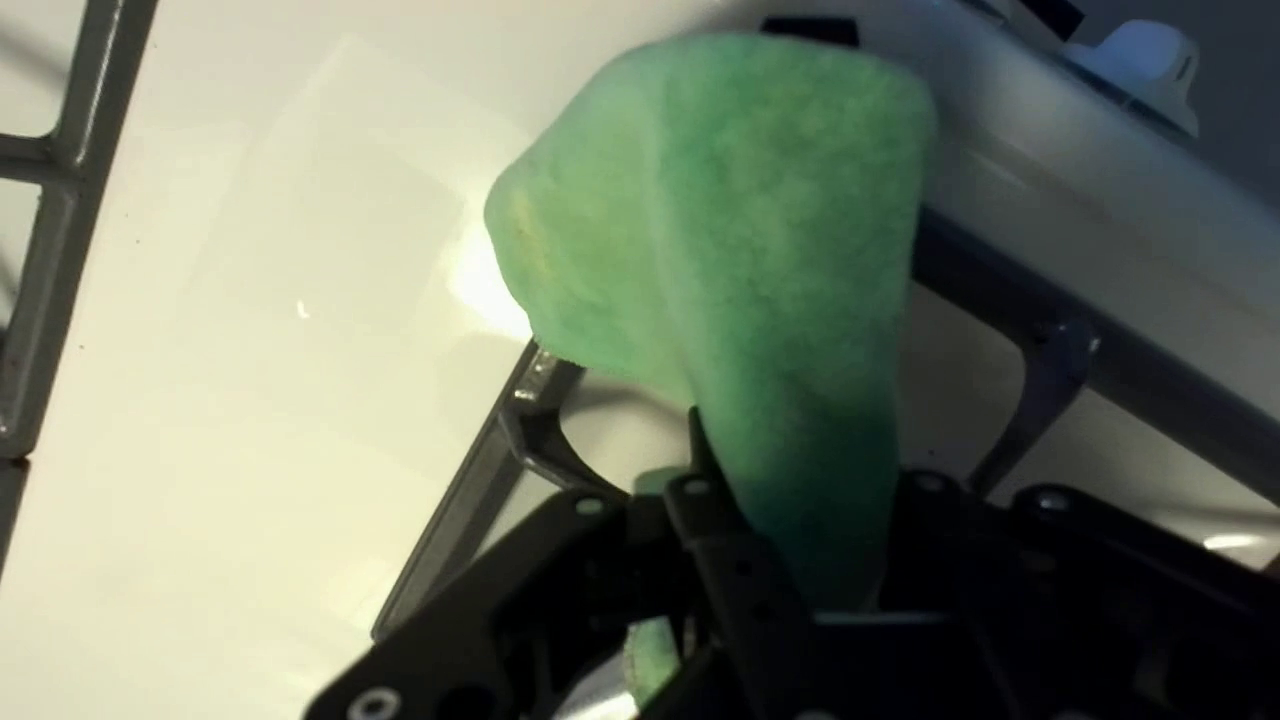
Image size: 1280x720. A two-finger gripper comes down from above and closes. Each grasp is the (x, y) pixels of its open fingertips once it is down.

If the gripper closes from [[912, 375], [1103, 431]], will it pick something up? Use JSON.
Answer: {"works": true}

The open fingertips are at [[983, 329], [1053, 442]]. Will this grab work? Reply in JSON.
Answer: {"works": true}

